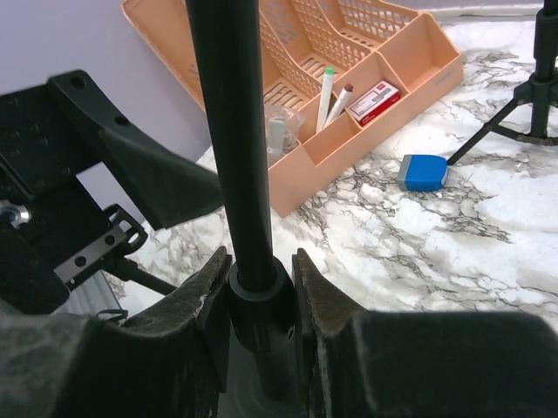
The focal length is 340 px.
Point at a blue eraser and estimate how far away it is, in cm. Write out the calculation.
Location: (423, 173)
Endpoints: (398, 173), (447, 173)
Apparent size = 447 − 398 = 49 px
Real size ≈ 5.4 cm
Depth = focal length × real size / apparent size = 340 × 5.4 / 49 = 37.5 cm
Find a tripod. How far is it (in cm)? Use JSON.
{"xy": [539, 91], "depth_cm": 31.0}
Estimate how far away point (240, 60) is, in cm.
5.4
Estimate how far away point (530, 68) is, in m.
0.43
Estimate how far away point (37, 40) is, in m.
0.52
